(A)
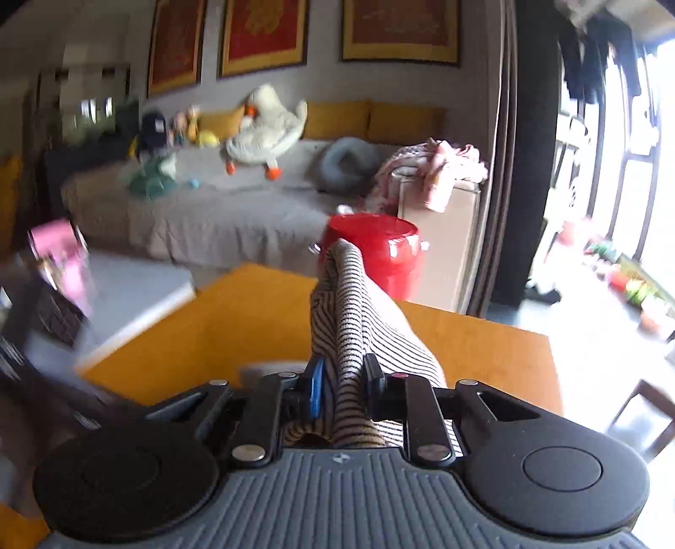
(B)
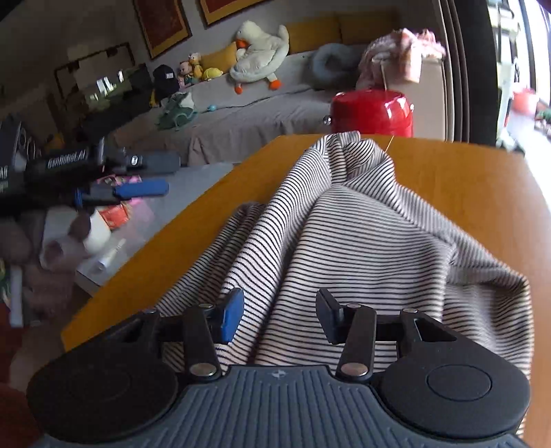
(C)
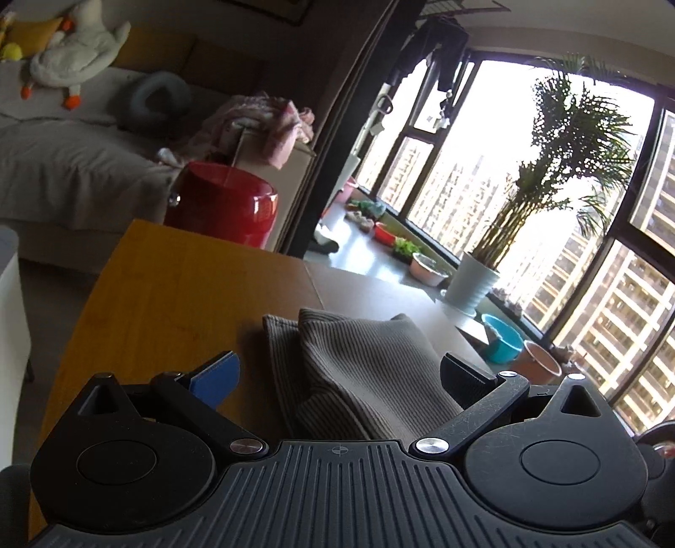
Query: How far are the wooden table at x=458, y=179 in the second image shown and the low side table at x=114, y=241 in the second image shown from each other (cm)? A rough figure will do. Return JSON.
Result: {"estimate_cm": 83}
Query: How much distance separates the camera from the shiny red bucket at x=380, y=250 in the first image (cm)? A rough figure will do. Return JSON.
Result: {"estimate_cm": 68}
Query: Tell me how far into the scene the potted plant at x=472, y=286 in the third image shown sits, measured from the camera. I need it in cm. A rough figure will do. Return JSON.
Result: {"estimate_cm": 193}
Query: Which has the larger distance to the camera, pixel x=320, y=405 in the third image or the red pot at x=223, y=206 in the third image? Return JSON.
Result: {"estimate": "red pot at x=223, y=206 in the third image"}
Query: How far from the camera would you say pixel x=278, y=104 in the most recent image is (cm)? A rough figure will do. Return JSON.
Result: {"estimate_cm": 86}
